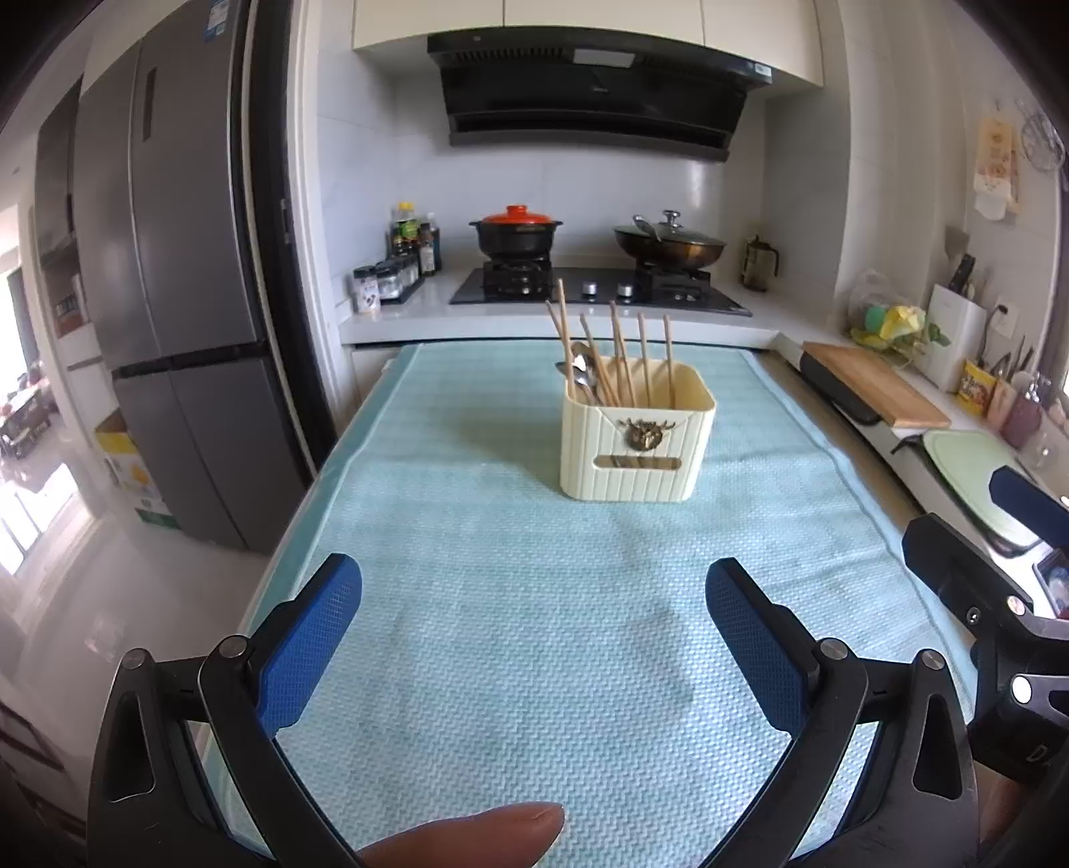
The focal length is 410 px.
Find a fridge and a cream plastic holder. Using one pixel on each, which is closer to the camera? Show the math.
Fridge: at (194, 306), depth ≈ 73.8 cm
Cream plastic holder: at (640, 453), depth ≈ 42.7 cm
Depths: 42.7 < 73.8
Answer: cream plastic holder
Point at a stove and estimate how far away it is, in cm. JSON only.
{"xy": [499, 282], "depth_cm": 102.6}
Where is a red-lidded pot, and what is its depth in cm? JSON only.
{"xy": [518, 233], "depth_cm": 95.9}
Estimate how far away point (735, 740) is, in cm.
23.2
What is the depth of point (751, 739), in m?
0.230
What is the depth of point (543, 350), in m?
0.820
